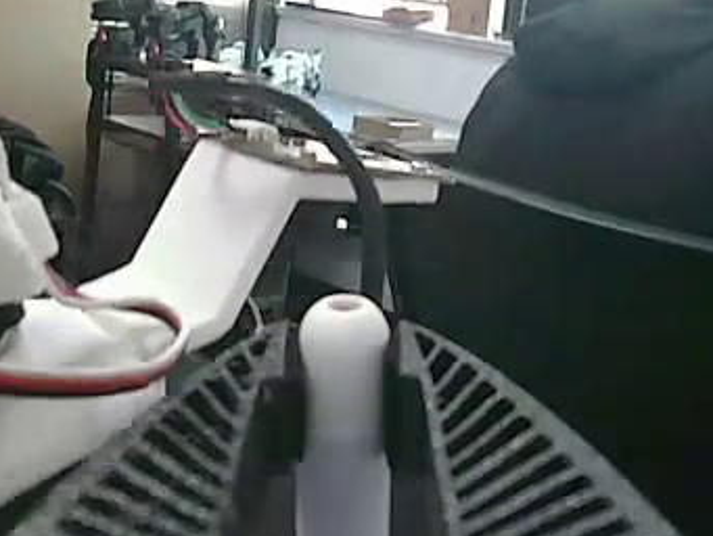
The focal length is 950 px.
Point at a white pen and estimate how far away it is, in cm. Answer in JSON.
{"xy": [341, 486], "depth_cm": 13.0}
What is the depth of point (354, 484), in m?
0.130
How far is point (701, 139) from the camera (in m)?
0.661
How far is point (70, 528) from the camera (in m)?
0.088
